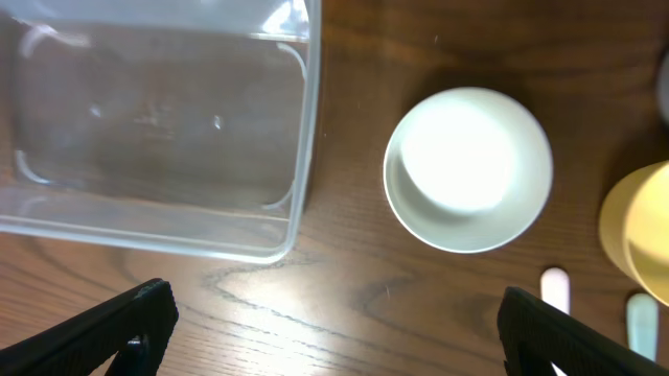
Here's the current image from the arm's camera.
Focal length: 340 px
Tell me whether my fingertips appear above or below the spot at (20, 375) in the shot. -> above
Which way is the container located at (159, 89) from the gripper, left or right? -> left
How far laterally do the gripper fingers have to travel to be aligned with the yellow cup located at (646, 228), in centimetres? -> 25.9cm to the right
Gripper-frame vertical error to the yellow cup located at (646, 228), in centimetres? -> 7.5cm down
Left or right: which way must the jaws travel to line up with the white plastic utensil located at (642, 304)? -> right
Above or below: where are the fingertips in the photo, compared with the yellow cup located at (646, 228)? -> below
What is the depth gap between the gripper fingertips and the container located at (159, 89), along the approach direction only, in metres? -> 0.247m
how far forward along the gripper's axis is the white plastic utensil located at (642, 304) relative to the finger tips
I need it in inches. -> 5.6in
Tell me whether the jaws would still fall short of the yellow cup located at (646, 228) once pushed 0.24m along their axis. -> no
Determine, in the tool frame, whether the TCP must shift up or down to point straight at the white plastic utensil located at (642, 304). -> down
